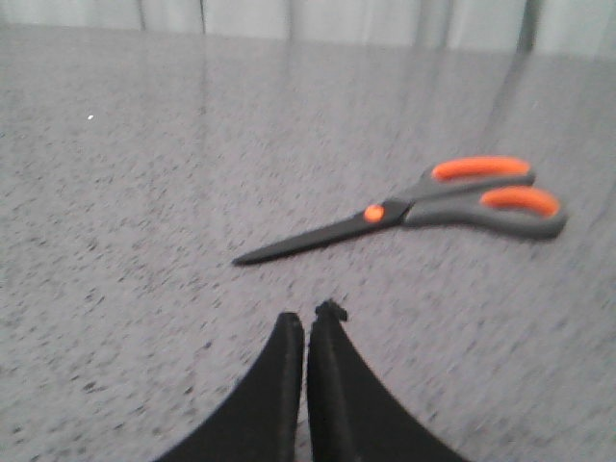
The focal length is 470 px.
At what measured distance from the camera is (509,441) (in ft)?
0.519

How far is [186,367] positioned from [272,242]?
3.31 inches

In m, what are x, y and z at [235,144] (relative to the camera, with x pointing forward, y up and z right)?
(0.336, 0.048, -0.052)

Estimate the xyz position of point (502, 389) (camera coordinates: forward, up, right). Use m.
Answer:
(0.175, -0.065, 0.071)

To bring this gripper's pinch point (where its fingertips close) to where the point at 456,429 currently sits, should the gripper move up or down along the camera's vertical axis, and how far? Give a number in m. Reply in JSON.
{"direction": "down", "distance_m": 0.040}

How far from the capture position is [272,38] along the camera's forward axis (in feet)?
1.943

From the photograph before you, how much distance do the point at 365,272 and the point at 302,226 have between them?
1.86 inches

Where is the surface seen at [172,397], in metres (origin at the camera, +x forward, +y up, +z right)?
(0.162, -0.063, -0.046)

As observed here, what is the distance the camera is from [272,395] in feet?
0.252

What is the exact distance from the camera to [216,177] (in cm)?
29.4

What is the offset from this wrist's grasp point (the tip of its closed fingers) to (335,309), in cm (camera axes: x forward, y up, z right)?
(8.5, -0.8, 1.2)

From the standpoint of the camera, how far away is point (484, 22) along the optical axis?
582 millimetres

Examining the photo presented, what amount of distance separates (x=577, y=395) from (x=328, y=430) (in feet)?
0.463

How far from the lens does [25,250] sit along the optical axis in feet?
0.725

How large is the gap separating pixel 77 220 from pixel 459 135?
284 millimetres

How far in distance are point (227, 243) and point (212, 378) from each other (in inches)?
3.20

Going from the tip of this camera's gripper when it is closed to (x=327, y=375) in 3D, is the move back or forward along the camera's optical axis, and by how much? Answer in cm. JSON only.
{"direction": "back", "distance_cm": 3.2}

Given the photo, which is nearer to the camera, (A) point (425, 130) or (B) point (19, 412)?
(B) point (19, 412)

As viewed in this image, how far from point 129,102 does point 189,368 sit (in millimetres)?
280

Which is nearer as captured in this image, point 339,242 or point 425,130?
point 339,242

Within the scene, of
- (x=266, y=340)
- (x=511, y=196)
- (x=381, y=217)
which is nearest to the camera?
(x=266, y=340)

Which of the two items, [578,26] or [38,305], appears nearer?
[38,305]

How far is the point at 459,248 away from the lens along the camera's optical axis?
0.250 m

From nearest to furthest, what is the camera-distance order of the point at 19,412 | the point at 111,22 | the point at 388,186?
1. the point at 19,412
2. the point at 388,186
3. the point at 111,22

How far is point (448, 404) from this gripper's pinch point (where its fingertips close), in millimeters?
80

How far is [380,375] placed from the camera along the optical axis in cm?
17.6

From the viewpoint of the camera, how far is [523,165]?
307mm
